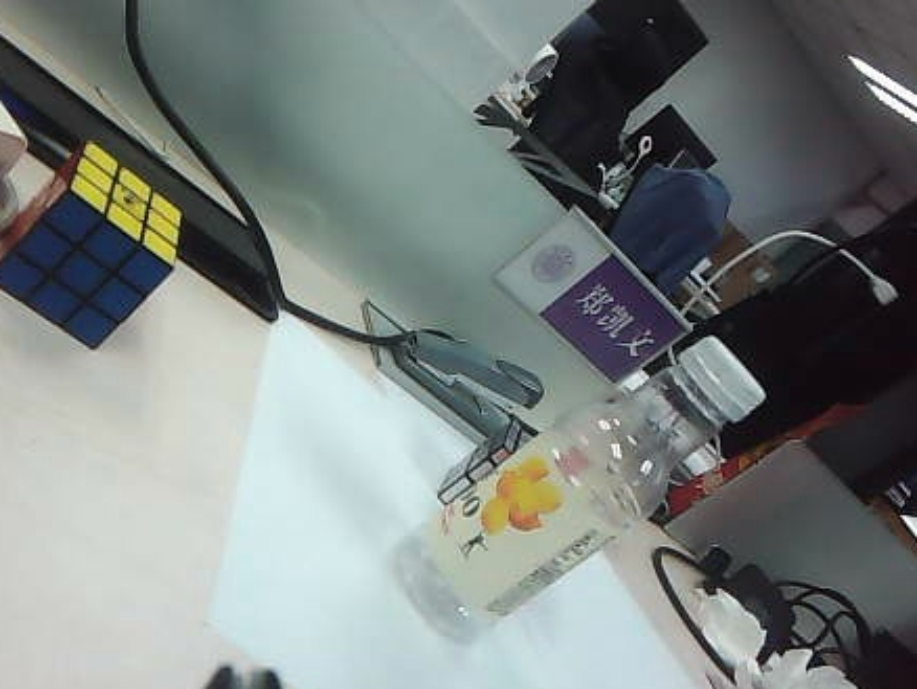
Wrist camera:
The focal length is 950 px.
Q: Along whichever side is longest, how long is the bottle @ 513,530? A rough figure will do.
A: 0.21 metres.
Q: What depth would a depth sensor at the camera report for the bottle @ 513,530? A rough figure will do.
A: 0.48 metres.
Q: Judging by the image, how wide do you think the bottle @ 513,530 is? A rough figure will do.
A: 0.06 metres.
